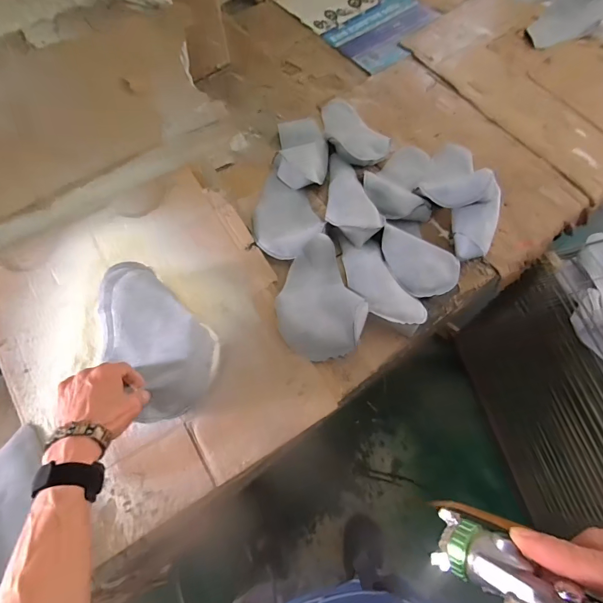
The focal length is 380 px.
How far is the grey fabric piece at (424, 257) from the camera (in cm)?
79.2
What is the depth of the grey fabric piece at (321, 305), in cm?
71.0
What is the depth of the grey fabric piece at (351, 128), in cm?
99.6
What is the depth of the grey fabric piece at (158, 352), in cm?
60.4
